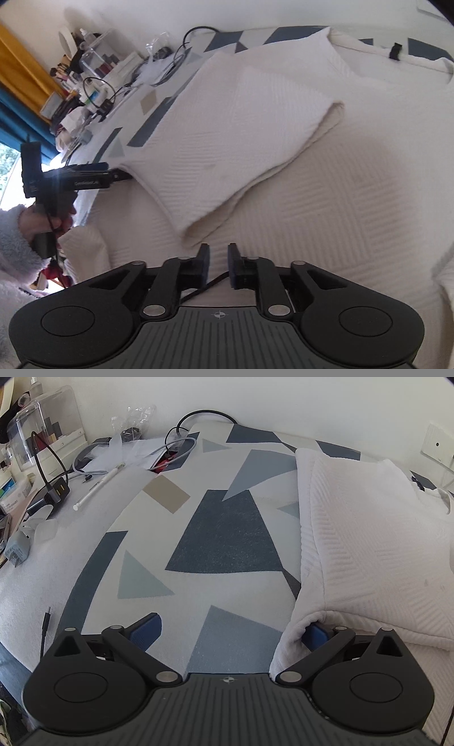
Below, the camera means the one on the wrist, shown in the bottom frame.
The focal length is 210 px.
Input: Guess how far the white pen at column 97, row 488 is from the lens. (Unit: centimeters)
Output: It's about 24.9 centimeters away.
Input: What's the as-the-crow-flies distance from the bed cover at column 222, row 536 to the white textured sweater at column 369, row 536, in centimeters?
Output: approx 16.4 centimeters
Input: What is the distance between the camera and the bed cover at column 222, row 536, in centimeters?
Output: Close to 22.3 centimeters.
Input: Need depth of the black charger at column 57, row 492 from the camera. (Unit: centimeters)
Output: I'd say 22.1 centimeters.
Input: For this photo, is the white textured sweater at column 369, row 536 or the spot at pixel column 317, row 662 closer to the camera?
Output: The spot at pixel column 317, row 662 is closer to the camera.
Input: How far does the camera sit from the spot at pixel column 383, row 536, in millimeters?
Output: Looks like 196 millimeters.
